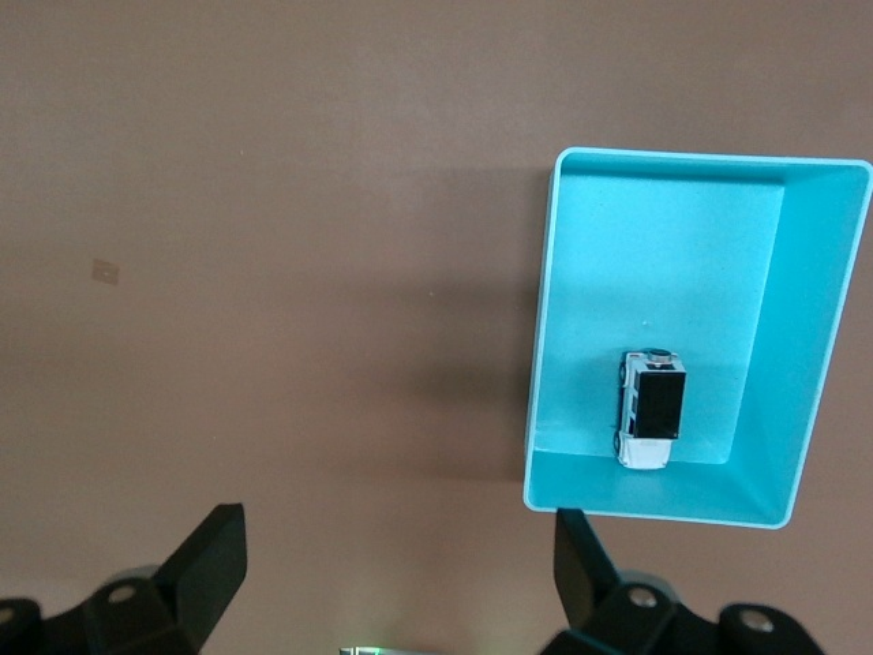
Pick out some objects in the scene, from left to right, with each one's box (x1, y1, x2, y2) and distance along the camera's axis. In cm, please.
1. blue plastic bin: [524, 147, 873, 528], 51.3 cm
2. white toy car: [614, 348, 686, 469], 49.7 cm

